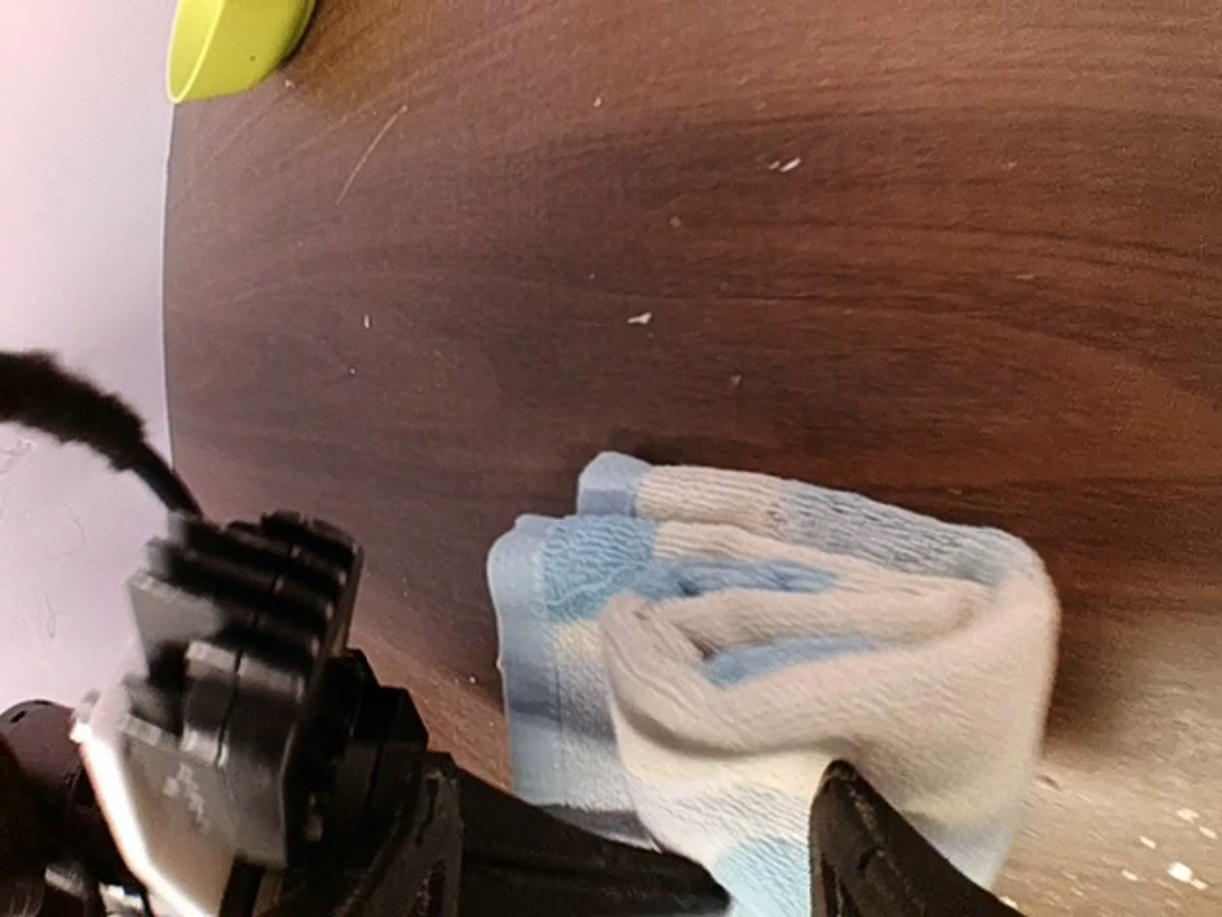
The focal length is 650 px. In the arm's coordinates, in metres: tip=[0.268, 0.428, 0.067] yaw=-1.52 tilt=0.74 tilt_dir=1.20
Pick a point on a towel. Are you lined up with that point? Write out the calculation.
Towel: at (718, 635)
Going straight down, the gripper lands at: (683, 762)
Offset right in the picture ≈ -0.001 m
Offset up in the picture ≈ 0.020 m
Picture right, in the arm's axes = (cos(yaw), sin(yaw)) = (cos(-1.52), sin(-1.52)) = (0.051, -0.999)
Picture up, in the arm's axes = (-sin(yaw), cos(yaw)) = (0.999, 0.051)
Move = offset right × picture right + offset up × picture up = -0.001 × (0.051, -0.999) + 0.020 × (0.999, 0.051) = (0.020, 0.002) m
Target = tip + move = (0.268, 0.428) + (0.020, 0.002) = (0.288, 0.430) m
Distance to move = √(0.020² + 0.002²) = 0.02010 m
Lined up (within 0.02 m)? 0.02010 ≥ 0.02, so no
